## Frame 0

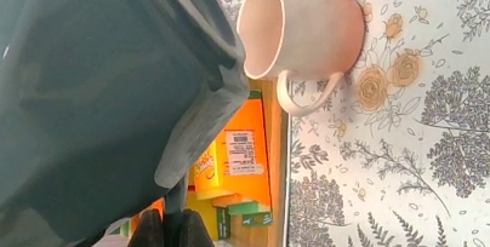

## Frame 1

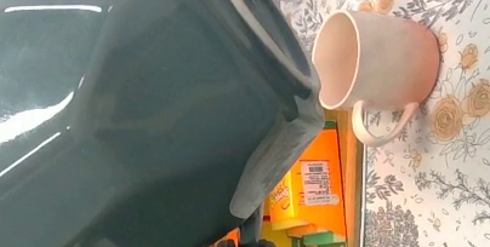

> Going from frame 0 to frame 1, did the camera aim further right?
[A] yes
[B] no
B
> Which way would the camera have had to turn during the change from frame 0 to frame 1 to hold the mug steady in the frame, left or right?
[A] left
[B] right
B
